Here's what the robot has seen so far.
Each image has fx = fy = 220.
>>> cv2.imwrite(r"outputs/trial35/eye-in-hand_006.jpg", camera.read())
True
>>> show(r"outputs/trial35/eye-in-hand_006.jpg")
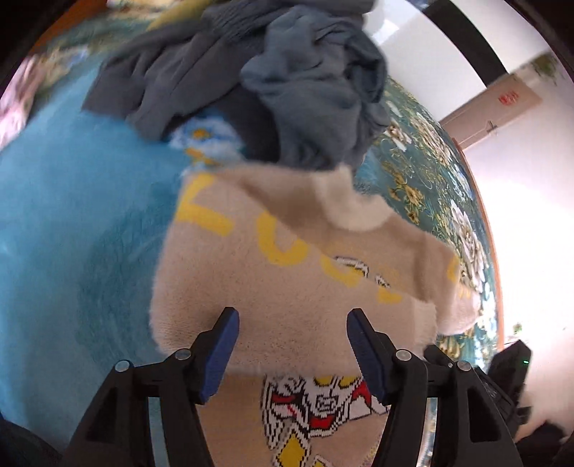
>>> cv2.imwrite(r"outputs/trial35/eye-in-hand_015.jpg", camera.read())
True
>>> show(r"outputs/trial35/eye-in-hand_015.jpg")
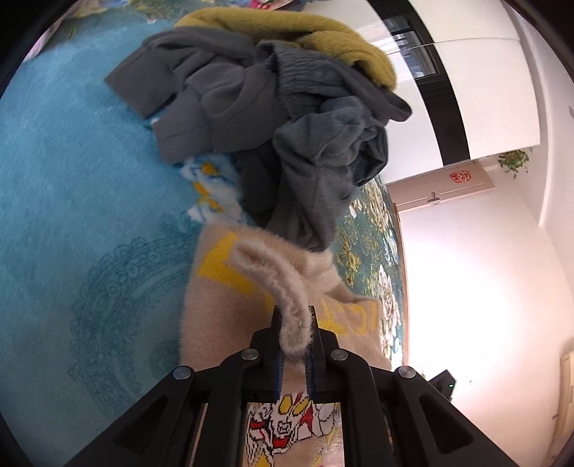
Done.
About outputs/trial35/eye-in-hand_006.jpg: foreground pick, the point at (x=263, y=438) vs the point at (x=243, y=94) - the point at (x=263, y=438)
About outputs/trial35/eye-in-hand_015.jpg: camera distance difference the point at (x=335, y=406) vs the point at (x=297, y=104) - 6.5 centimetres
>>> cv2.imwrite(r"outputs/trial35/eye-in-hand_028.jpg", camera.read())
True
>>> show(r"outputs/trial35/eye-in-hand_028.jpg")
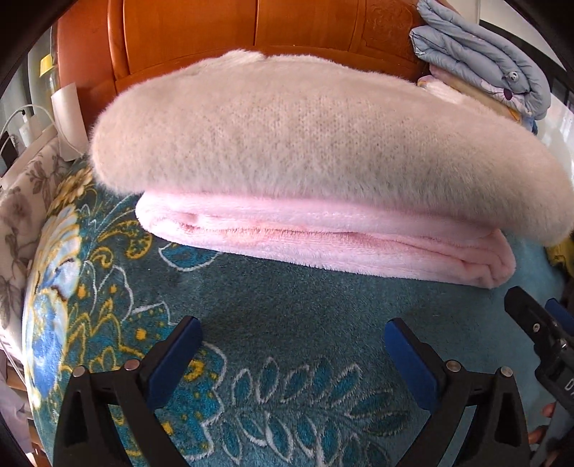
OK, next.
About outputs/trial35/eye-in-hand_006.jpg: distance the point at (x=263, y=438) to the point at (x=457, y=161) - 131.0 centimetres
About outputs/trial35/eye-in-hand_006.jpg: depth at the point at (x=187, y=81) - 14.5 centimetres
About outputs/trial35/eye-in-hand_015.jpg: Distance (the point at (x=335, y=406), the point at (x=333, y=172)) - 34.1 centimetres
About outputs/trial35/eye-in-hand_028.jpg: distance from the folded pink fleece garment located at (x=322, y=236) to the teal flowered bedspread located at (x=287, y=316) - 4.7 centimetres
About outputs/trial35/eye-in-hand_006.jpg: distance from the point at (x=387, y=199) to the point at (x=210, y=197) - 29.9 centimetres
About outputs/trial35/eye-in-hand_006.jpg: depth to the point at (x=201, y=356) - 7.4 centimetres
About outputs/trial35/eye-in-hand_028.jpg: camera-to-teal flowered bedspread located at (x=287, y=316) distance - 11.6 centimetres
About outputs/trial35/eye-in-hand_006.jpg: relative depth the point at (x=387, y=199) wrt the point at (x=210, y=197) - 18.9 centimetres
